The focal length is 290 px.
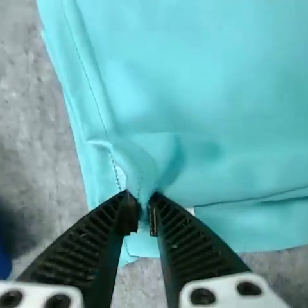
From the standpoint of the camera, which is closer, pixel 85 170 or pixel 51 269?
pixel 51 269

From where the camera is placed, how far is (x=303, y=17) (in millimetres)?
147

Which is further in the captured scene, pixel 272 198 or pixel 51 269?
pixel 272 198

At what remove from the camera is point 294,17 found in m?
0.148

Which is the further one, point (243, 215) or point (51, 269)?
point (243, 215)

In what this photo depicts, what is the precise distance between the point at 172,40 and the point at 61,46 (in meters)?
0.057

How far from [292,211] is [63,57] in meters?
0.139

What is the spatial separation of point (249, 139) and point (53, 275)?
0.354ft

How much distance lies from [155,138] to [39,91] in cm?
7.2

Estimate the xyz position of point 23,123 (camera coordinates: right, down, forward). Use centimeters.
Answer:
(-7.5, -1.7, 16.7)

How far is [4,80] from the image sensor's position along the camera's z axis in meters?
0.165

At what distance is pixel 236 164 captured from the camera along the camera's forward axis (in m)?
0.143

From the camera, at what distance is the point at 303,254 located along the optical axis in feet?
0.529

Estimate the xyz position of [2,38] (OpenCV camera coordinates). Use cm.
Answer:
(-8.4, -6.5, 16.2)

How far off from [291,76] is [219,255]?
10.3 centimetres

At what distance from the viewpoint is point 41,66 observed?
0.533 ft

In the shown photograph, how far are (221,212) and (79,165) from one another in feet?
0.269

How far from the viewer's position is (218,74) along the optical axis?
148mm

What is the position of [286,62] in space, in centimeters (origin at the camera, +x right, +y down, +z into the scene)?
(6.6, -4.6, 14.6)

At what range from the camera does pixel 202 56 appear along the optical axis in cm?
14.9

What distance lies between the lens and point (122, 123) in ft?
0.494
